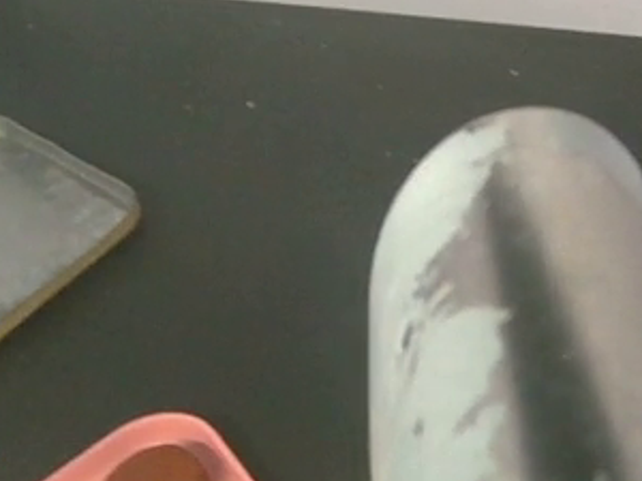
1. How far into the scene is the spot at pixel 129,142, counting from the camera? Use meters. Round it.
0.62 meters.
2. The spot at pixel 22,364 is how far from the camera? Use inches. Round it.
20 inches.
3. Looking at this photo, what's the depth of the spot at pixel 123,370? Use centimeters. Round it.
48 centimeters.
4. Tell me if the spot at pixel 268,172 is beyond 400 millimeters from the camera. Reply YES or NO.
YES.
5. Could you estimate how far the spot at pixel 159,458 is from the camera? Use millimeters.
420 millimeters.
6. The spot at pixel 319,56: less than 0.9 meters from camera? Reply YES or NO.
YES.
